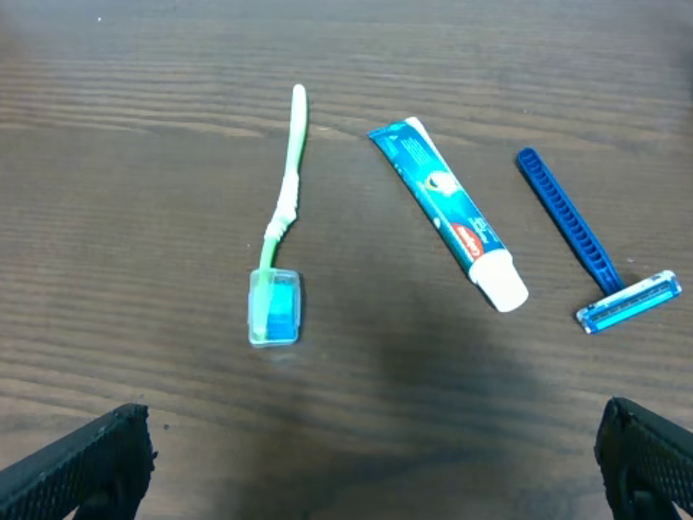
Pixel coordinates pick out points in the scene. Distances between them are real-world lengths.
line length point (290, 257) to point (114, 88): 8 in
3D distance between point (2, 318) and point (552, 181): 12 in
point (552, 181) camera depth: 10 in
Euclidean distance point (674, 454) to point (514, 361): 6 in
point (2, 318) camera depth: 9 in
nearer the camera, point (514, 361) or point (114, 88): Point (514, 361)
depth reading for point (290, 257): 10 in
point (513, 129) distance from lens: 12 in
